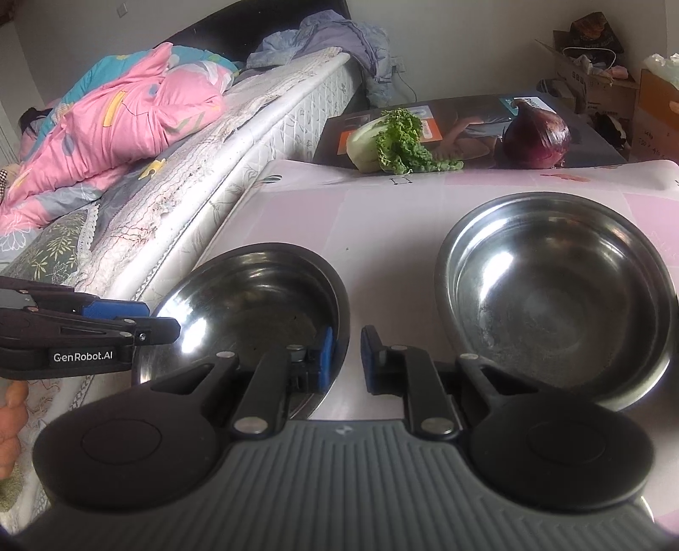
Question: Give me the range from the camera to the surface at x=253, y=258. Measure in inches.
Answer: Approx. 8.1 in.

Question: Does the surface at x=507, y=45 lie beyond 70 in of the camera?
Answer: No.

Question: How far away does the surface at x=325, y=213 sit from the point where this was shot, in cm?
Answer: Approx. 32.5 cm.

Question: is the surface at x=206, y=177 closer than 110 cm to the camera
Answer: Yes.

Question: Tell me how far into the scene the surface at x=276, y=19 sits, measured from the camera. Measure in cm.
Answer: Approx. 125.7 cm.

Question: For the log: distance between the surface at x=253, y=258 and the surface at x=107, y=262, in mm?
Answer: Approx. 242 mm.

